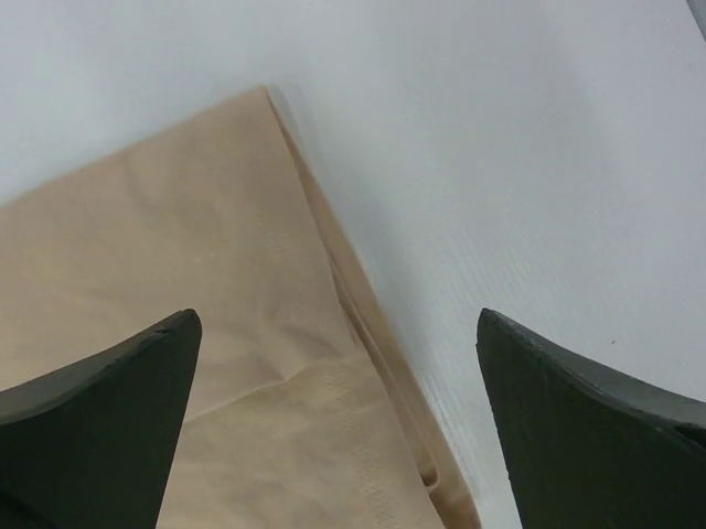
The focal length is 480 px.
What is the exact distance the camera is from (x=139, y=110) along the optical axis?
214 millimetres

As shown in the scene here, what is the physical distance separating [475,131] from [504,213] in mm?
41

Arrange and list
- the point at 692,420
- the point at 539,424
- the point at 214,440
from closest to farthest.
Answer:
the point at 692,420, the point at 539,424, the point at 214,440

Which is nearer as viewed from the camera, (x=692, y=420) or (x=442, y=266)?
(x=692, y=420)

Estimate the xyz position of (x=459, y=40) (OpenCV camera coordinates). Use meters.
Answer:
(0.050, -0.107, 0.227)

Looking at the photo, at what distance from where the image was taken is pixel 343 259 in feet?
0.72

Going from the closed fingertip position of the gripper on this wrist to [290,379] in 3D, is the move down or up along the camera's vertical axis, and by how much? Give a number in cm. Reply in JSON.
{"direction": "down", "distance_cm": 3.5}

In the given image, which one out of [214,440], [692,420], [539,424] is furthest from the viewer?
[214,440]

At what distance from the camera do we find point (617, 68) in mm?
233

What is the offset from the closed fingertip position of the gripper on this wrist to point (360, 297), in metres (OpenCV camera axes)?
(0.008, -0.003, 0.070)

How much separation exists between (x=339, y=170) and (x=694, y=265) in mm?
178

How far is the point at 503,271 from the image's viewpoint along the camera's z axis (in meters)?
0.23

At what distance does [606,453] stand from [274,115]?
189mm

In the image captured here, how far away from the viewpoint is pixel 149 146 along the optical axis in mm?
214

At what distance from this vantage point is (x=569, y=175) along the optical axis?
0.752 ft

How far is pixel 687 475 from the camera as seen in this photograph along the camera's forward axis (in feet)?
0.20

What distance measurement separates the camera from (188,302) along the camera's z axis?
213 millimetres

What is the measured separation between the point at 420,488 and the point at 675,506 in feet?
0.56

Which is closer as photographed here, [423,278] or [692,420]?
[692,420]

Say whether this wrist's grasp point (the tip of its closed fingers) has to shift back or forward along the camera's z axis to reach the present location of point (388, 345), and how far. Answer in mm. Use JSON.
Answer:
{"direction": "forward", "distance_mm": 70}

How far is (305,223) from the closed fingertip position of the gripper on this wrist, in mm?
80

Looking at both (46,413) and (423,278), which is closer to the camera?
(46,413)

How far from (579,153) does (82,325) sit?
244mm

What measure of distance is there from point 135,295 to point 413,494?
15.5 centimetres

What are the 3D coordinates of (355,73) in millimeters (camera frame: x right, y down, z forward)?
(1, -89, 222)

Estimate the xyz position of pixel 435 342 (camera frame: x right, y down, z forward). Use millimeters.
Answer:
(38, 36, 222)

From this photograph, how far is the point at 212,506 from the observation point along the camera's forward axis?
211 mm
